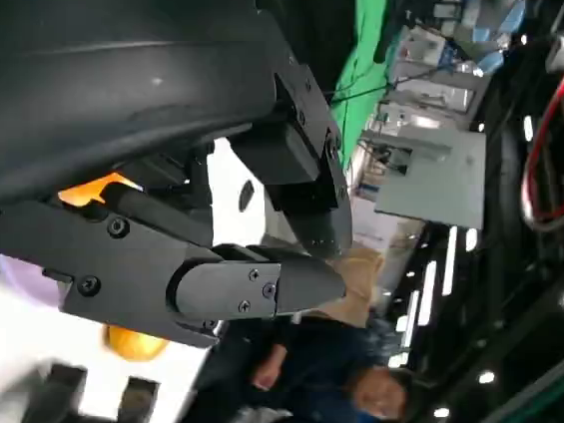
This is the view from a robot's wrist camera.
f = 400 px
- Give me the depth of the person located at (327, 386).
- 1.45 metres.
- Where along the depth axis is the spot at pixel (236, 326), counting from the camera?
- 1.51 metres.
- Find the depth of the spot at pixel (429, 255).
- 5.65 metres.
- What is the distance between the camera and the spot at pixel (463, 311)?
- 4.52 metres.
